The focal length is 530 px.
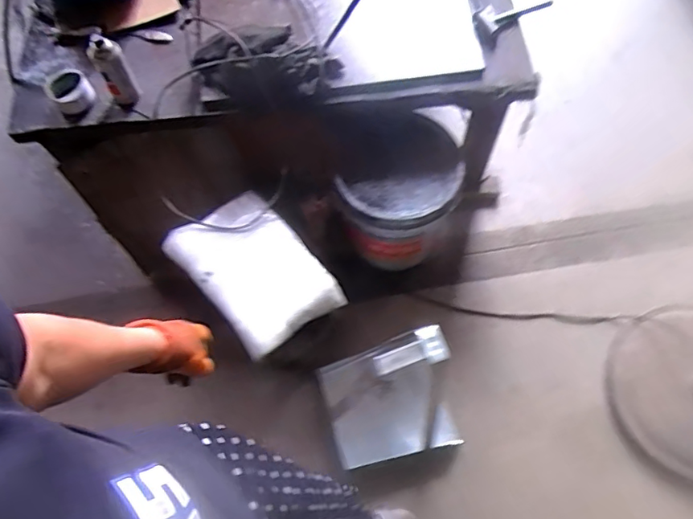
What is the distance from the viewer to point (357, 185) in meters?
1.197

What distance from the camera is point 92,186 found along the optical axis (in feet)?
3.935

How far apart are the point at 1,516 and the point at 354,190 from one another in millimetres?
1025

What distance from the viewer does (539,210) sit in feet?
4.964

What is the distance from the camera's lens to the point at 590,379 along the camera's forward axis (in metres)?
1.326

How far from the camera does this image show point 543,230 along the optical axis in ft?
4.858

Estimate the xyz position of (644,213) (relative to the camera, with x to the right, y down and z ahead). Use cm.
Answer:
(84.3, -13.1, 151.1)

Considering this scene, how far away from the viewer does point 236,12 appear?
119.6 cm

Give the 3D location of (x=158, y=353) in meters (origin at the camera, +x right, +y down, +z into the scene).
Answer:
(-0.203, 0.102, 0.577)

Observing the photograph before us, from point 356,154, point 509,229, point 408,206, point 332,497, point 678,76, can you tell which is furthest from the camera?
point 678,76

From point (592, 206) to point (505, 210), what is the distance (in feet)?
0.850

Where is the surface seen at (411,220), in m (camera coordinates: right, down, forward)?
(0.141, -0.085, 1.167)

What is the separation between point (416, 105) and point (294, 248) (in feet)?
1.410

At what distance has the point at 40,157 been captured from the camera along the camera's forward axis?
153.2 centimetres

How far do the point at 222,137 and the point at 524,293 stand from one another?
2.828ft

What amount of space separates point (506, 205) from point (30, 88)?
1192mm

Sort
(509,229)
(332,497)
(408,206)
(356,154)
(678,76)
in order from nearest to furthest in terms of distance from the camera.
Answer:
(332,497)
(408,206)
(356,154)
(509,229)
(678,76)

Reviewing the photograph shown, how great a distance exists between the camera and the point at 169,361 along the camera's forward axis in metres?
0.598

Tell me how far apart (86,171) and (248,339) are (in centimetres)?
52.5

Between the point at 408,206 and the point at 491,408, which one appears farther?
the point at 491,408

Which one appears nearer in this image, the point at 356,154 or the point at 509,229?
the point at 356,154

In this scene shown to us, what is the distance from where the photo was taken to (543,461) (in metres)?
1.290

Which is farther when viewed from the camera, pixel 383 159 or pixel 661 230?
pixel 661 230
